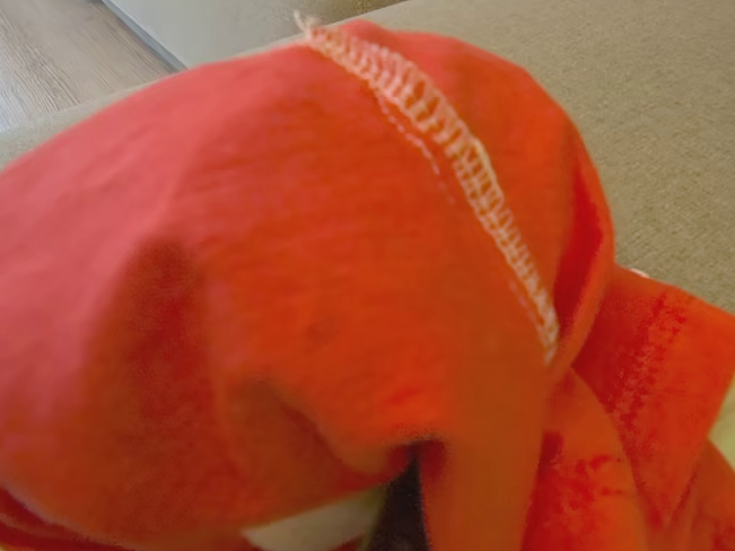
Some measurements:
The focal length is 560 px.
The actual distance between point [318, 7] and point [641, 225] is close to 0.414 m.
Looking through the camera, point [142, 1] is about 0.950 m away.
The distance from the camera to point [679, 33] is 0.303 m.
The distance separating point [142, 1] and point [723, 131] is roughly 0.944 m.
The distance between the lens and point [609, 88] is 0.268 m.
The camera sees point [180, 50] at a depth of 0.891 m.
Of point [723, 131] and point [318, 7], the one sitting further away is point [318, 7].
